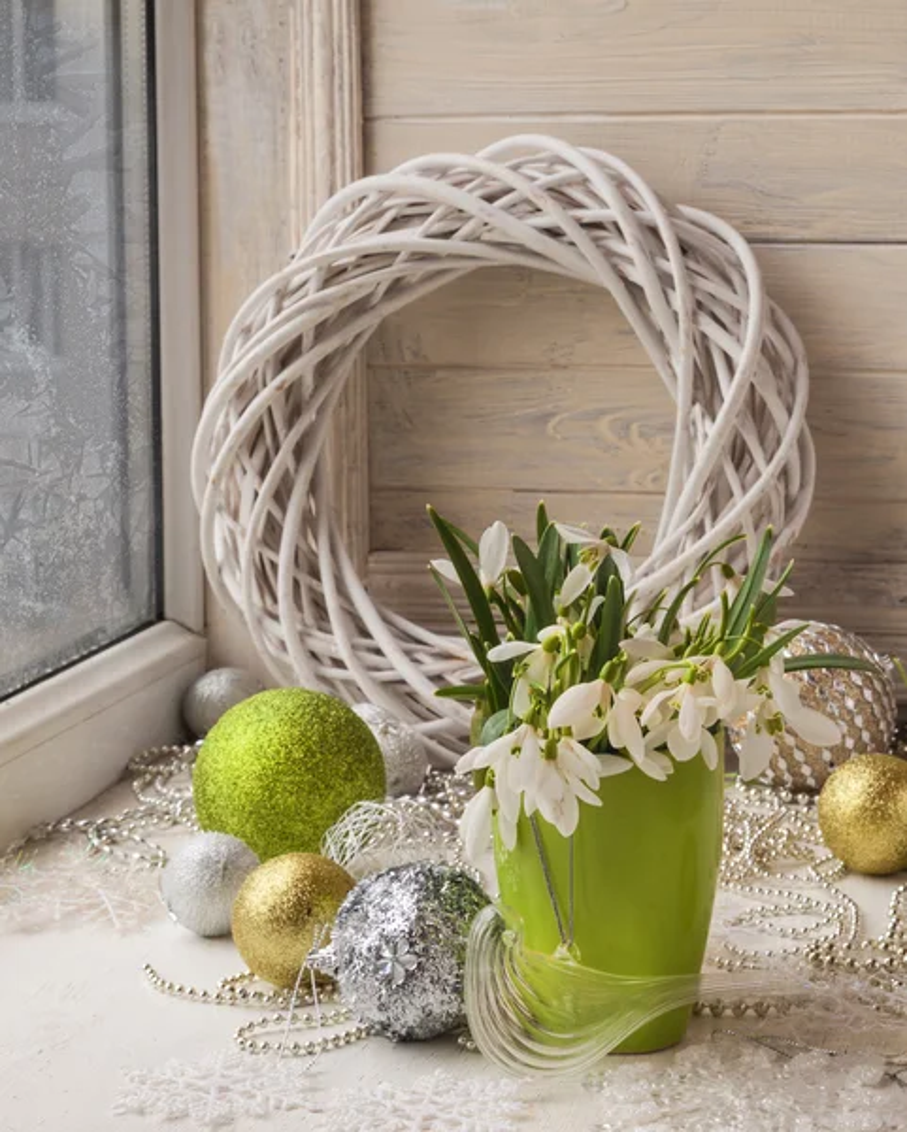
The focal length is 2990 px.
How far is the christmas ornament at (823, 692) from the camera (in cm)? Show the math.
Edge pixels: (841, 627), (806, 793)
True span ≈ 7.1 cm
Apparent span = √((841 - 806)² + (793 - 627)²) = 170 px
Distance from the camera = focal length × true span / apparent span = 2990 × 7.1 / 170 = 124.9 cm
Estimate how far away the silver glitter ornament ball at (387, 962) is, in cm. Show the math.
Edge pixels: (310, 957), (465, 957)
True span ≈ 5.2 cm
Apparent span = 465 - 310 = 155 px
Distance from the camera = focal length × true span / apparent span = 2990 × 5.2 / 155 = 100.3 cm
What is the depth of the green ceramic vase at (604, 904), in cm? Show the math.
Edge pixels: (629, 769), (629, 1054)
True span ≈ 9.3 cm
Apparent span = 1054 - 769 = 285 px
Distance from the camera = focal length × true span / apparent span = 2990 × 9.3 / 285 = 97.6 cm
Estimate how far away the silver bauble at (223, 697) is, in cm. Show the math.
Edge pixels: (186, 728), (252, 675)
True span ≈ 3.8 cm
Apparent span = √((252 - 186)² + (728 - 675)²) = 85 px
Distance from the camera = focal length × true span / apparent span = 2990 × 3.8 / 85 = 133.7 cm
